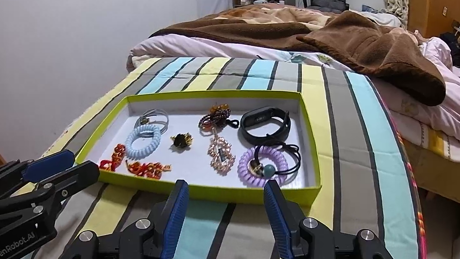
<question>Does the black wristband seen at column 262, row 114 stretch wider than 90 mm? (yes/no)</question>
<answer>no</answer>
<question>Please identify which of the lime-green shallow box and the black wristband seen at column 262, row 114 is nearest the camera.</question>
<answer>the black wristband</answer>
<question>How far from the black wristband seen at column 262, row 114 is the lime-green shallow box seen at column 185, row 108?</question>
<answer>approx. 118 mm</answer>
